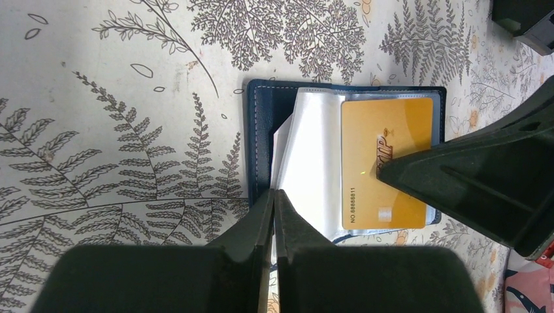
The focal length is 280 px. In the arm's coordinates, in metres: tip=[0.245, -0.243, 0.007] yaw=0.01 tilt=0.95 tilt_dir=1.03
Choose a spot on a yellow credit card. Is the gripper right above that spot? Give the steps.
Yellow credit card: at (387, 125)
Going straight down, the gripper lands at: (268, 192)
Error right in the picture: about 0.072 m
Error up in the picture: about 0.036 m
Picture right, in the arm's axes = (cos(yaw), sin(yaw)) = (cos(0.01), sin(0.01)) = (1.000, 0.010)
Picture up, in the arm's axes = (-sin(yaw), cos(yaw)) = (-0.010, 1.000)
Move = error right * picture right + error up * picture up = 0.072 * (1.000, 0.010) + 0.036 * (-0.010, 1.000) = (0.072, 0.037) m
New position = tip + move = (0.245, -0.243) + (0.072, 0.037) = (0.317, -0.206) m
Length of the move = sqrt(0.072^2 + 0.037^2) = 0.081 m
Lined up (within 0.02 m)? 0.081 >= 0.02, so no
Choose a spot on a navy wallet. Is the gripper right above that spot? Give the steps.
Navy wallet: at (270, 94)
Going straight down, the gripper lands at: (268, 192)
Error right in the picture: about -0.001 m
Error up in the picture: about 0.052 m
Picture right, in the arm's axes = (cos(yaw), sin(yaw)) = (cos(0.01), sin(0.01)) = (1.000, 0.010)
Picture up, in the arm's axes = (-sin(yaw), cos(yaw)) = (-0.010, 1.000)
Move = error right * picture right + error up * picture up = -0.001 * (1.000, 0.010) + 0.052 * (-0.010, 1.000) = (-0.002, 0.052) m
New position = tip + move = (0.245, -0.243) + (-0.002, 0.052) = (0.243, -0.191) m
Length of the move = sqrt((-0.002)^2 + 0.052^2) = 0.052 m
Lined up (within 0.02 m)? 0.052 >= 0.02, so no
